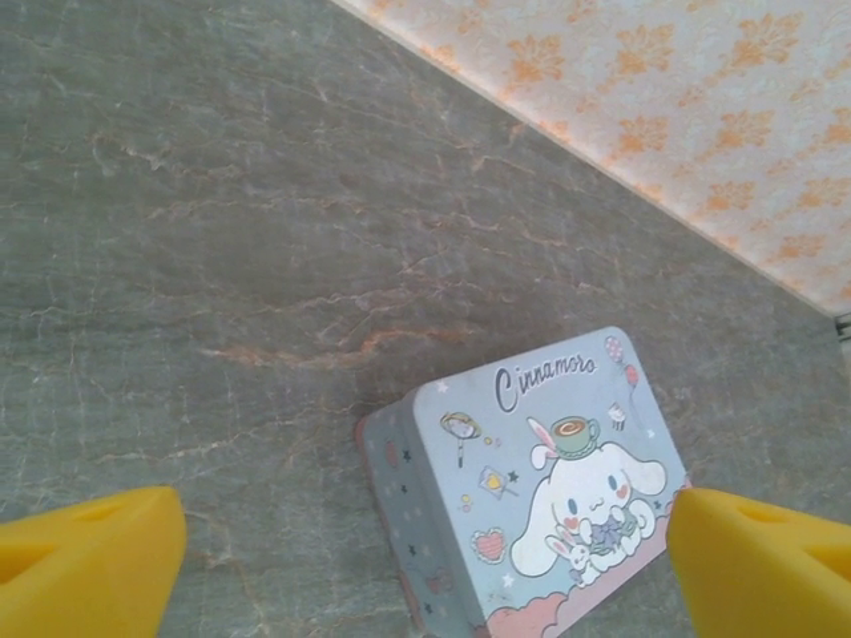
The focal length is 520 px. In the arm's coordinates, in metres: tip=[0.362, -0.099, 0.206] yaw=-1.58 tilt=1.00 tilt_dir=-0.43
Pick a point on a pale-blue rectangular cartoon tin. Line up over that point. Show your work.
Pale-blue rectangular cartoon tin: at (545, 479)
Going straight down, the gripper lands at: (208, 540)
Error right in the image: about 0.145 m
Error up in the image: about 0.029 m
Image right, in the arm's axes = (cos(yaw), sin(yaw)) = (cos(-1.58), sin(-1.58)) = (-0.009, -1.000)
Image up, in the arm's axes = (-sin(yaw), cos(yaw)) = (1.000, -0.009)
Move = error right * image right + error up * image up = 0.145 * (-0.009, -1.000) + 0.029 * (1.000, -0.009) = (0.028, -0.145) m
New position = tip + move = (0.362, -0.099) + (0.028, -0.145) = (0.390, -0.244) m
Distance to move = sqrt(0.028^2 + (-0.145)^2) = 0.148 m
Already lined up (within 0.02 m)? 0.148 >= 0.02, so no
